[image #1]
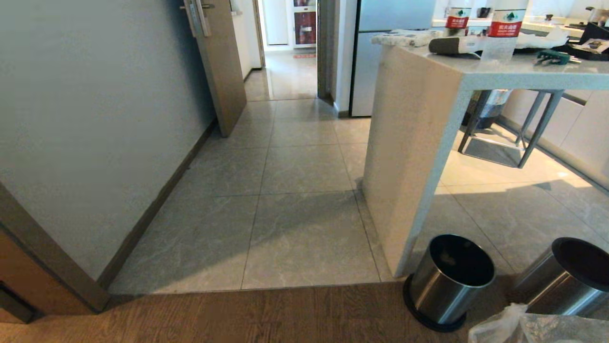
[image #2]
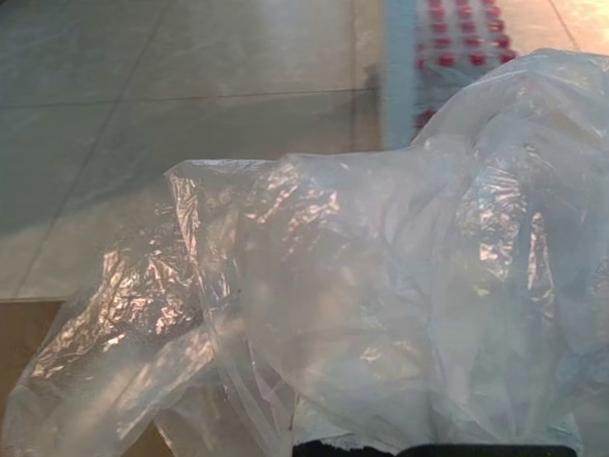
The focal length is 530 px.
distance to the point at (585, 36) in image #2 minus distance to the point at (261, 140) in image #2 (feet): 0.6
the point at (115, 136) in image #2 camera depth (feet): 4.4
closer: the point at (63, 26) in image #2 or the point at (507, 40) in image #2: point at (507, 40) in image #2
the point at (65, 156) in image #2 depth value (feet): 4.3
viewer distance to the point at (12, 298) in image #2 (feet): 3.4
